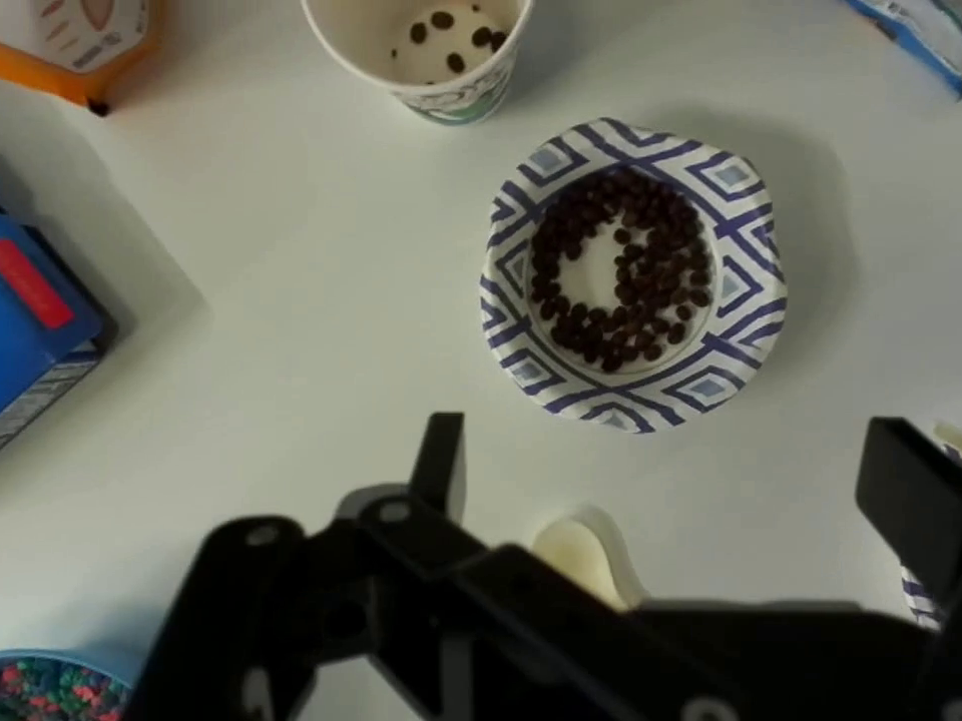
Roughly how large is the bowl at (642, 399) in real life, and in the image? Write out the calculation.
Physical size ≈ 14.3 cm
Edge pixels: (488, 245), (784, 312)
Size in the image = √((784 - 488)² + (312 - 245)²) = 303 px
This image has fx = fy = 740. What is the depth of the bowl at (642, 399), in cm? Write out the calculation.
Depth = focal length · physical size / size in the image = 740 · 14.3 / 303 = 34.9 cm
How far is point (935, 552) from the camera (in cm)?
13.2
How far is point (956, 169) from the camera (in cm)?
36.9
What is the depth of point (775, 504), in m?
0.388
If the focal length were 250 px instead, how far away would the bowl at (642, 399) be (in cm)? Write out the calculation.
Depth = focal length · physical size / size in the image = 250 · 14.3 / 303 = 11.8 cm
